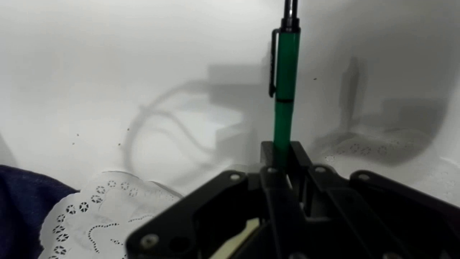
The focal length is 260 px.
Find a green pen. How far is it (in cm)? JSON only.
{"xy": [283, 90], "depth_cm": 14.6}
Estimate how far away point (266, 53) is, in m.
0.290
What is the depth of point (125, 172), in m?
0.361
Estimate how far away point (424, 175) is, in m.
0.337
